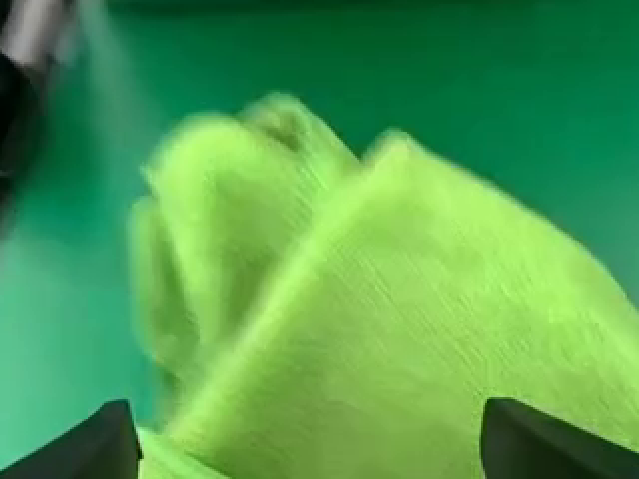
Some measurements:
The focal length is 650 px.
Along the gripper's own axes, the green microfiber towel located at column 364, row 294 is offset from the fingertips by 1.6 centimetres right, 1.2 centimetres up and 4.2 centimetres forward.
